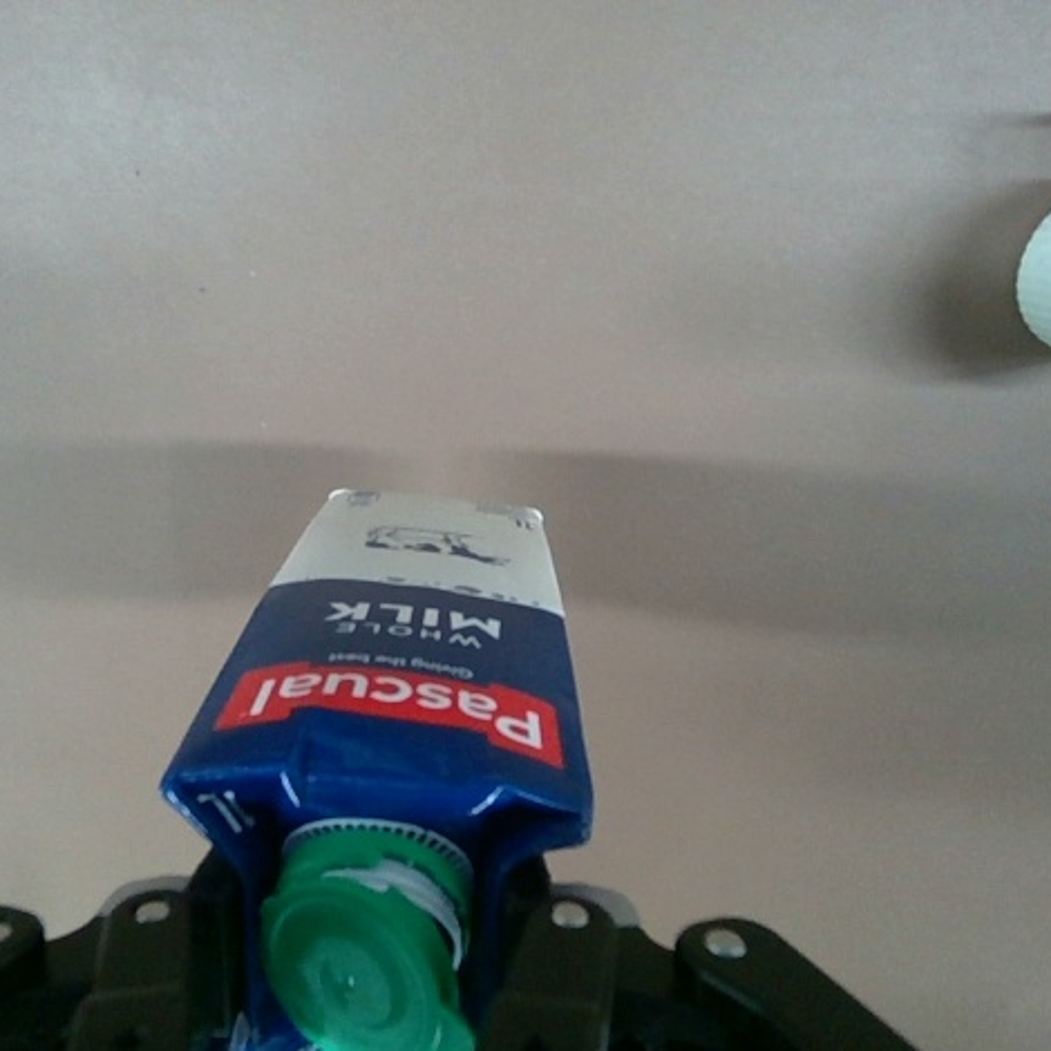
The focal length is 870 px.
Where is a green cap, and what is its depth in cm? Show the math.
Location: (365, 917)
Edge pixels: (262, 947), (461, 947)
Size in pixels = 461 - 262 = 199 px
True size: about 2.8 cm
Depth = focal length * true size / size in pixels = 870 * 2.8 / 199 = 12.2 cm
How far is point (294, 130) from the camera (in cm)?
38.3
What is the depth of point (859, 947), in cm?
52.9
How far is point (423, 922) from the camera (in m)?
0.12
